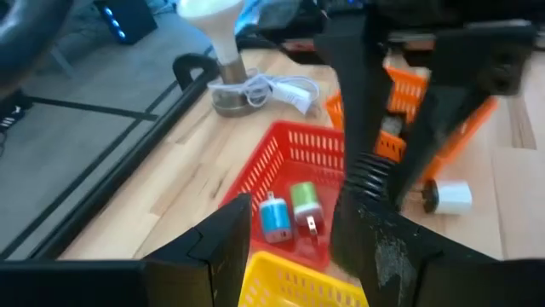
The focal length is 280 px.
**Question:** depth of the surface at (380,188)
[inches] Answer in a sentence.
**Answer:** The distance from the camera to the surface at (380,188) is 4.8in.

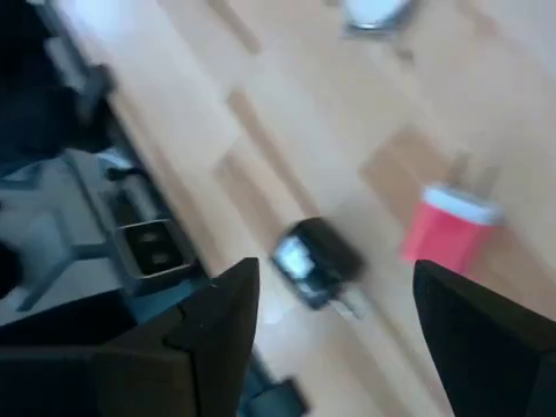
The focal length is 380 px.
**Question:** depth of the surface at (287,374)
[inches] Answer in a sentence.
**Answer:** The distance from the camera to the surface at (287,374) is 9.8in.

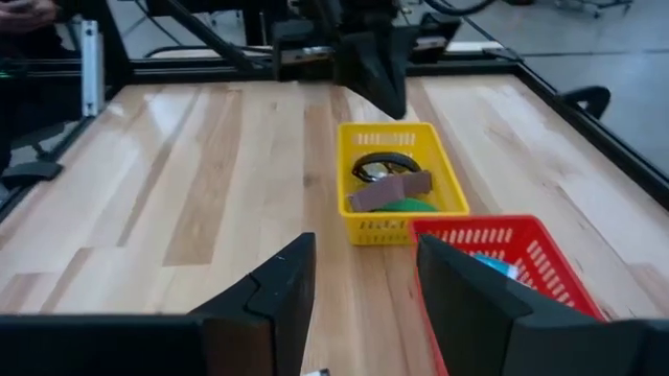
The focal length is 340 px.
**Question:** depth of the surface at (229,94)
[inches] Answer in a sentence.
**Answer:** The distance from the camera to the surface at (229,94) is 22.8in.

